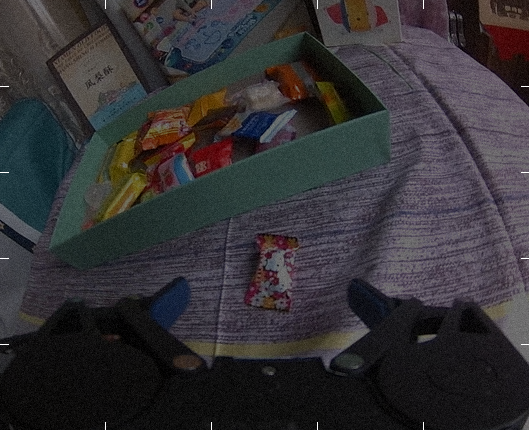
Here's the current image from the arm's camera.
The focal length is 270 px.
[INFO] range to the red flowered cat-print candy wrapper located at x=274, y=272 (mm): 200
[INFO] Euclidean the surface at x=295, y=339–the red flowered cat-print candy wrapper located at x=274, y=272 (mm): 52
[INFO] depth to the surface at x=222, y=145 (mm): 292
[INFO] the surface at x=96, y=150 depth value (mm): 388
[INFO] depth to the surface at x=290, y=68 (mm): 336
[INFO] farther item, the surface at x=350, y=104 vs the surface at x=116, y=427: surface at x=350, y=104
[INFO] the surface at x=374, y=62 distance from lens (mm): 328
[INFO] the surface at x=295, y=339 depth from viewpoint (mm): 174
